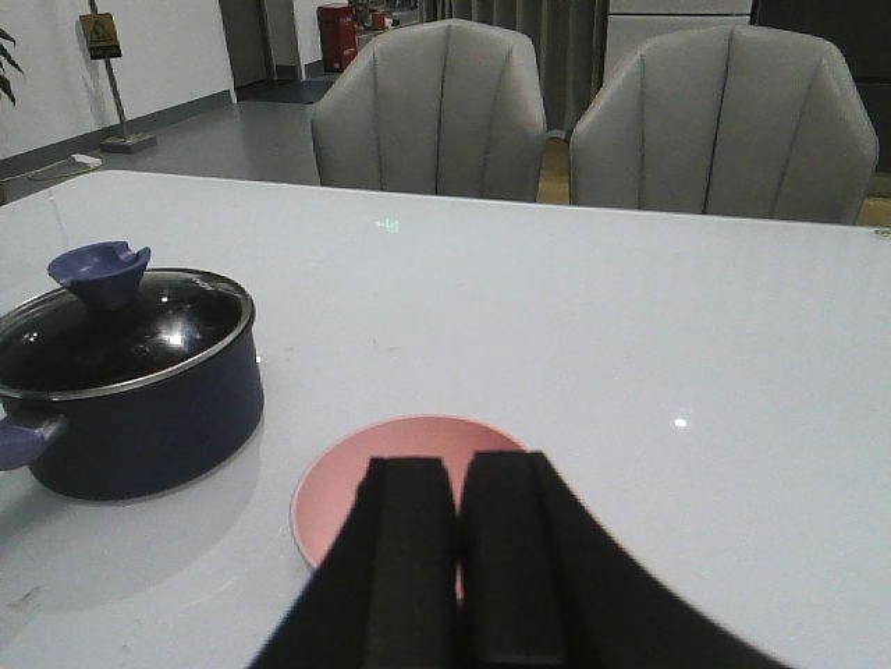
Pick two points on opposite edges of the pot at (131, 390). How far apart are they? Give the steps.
Physical size ≈ 15.9 cm
Opposite edges: (131, 251), (131, 496)
Size in pixels = 496 − 251 = 245 px
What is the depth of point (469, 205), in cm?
91.7
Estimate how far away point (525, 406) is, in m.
0.52
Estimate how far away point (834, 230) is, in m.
0.80
